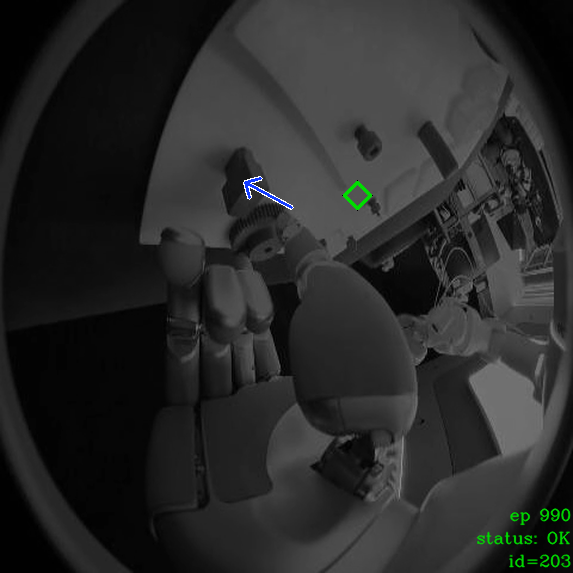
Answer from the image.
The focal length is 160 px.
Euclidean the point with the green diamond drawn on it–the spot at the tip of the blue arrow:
15.1 cm
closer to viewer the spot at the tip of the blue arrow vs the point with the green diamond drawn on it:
The spot at the tip of the blue arrow
